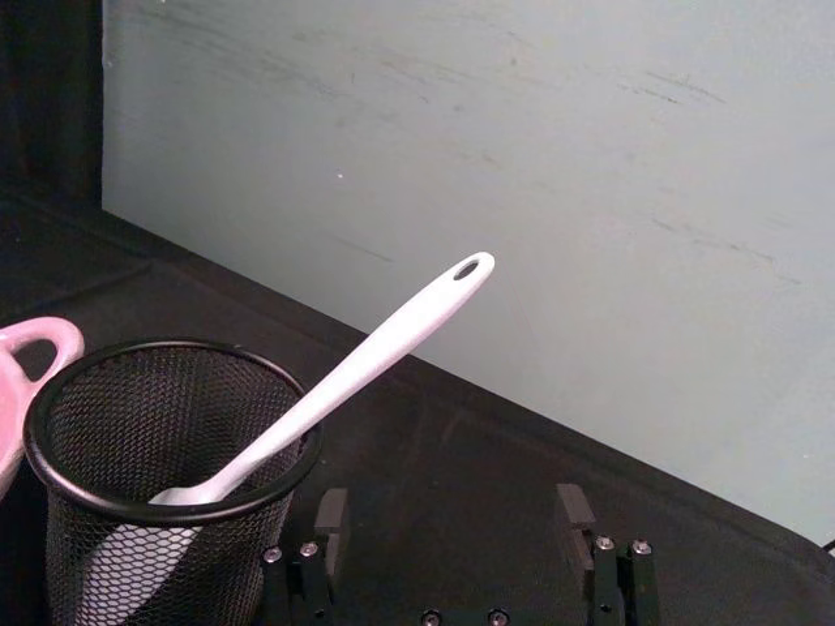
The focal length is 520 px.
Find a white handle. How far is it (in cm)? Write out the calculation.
Position in the image: (424, 313)
Opposite edges: (203, 495), (492, 257)
Span in the image = √((492 - 203)² + (495 - 257)²) = 374 px
Actual span ≈ 13.9 cm
Distance = focal length · actual span / span in the image = 520 · 13.9 / 374 = 19.3 cm
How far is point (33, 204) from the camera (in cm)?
46.0
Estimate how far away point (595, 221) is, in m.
0.659
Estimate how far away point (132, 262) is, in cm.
42.6
